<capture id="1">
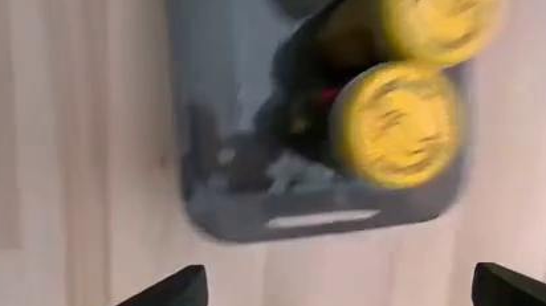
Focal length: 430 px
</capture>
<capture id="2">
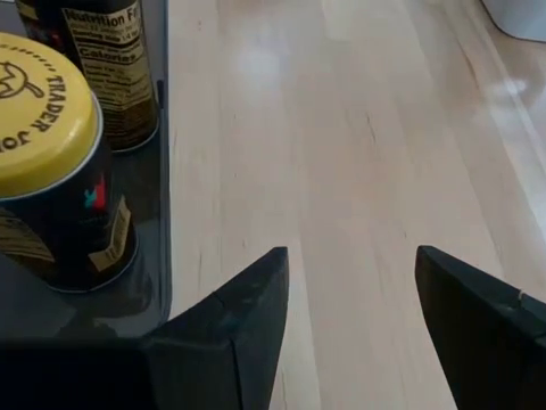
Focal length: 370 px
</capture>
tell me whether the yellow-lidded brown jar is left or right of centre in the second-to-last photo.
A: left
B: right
B
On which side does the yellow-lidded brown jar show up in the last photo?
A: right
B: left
B
